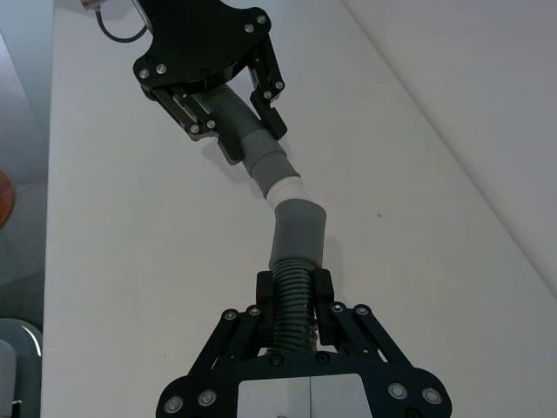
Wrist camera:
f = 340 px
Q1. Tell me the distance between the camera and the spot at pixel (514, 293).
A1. 13.8 inches

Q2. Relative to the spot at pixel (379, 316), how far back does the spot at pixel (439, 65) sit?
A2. 5.5 inches

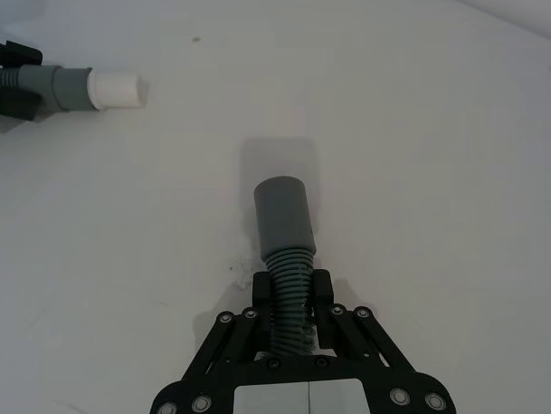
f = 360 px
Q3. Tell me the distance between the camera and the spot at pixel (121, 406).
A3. 6.6 inches

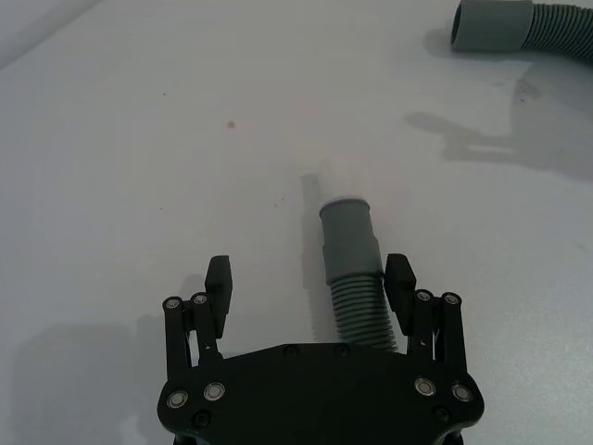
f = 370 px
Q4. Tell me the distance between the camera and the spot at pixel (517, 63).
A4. 10.3 inches

